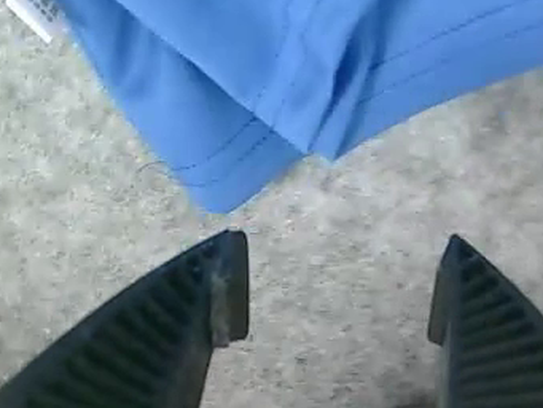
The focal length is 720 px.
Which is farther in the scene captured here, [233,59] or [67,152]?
[67,152]

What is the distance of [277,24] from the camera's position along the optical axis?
0.182 metres

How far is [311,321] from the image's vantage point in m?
0.246

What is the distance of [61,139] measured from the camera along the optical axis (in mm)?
215

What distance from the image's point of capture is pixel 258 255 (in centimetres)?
23.3

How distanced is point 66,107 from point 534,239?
14.8cm

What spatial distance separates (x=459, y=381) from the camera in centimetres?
9.5

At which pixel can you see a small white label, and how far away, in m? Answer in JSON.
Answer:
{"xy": [35, 7], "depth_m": 0.188}

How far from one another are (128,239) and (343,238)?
6.8cm

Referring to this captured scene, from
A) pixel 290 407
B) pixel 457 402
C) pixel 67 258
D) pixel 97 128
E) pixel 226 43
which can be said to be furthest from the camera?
pixel 290 407

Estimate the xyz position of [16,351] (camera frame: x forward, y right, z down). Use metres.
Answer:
(0.257, -0.087, 0.050)

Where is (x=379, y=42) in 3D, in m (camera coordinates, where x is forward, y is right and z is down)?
(0.191, 0.029, -0.044)

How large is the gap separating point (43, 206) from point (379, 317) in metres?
0.115

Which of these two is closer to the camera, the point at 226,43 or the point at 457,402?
the point at 457,402

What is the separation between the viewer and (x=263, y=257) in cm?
23.4

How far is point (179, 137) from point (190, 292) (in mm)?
91

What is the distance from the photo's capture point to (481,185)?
0.708 feet

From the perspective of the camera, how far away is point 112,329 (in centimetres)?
10.4
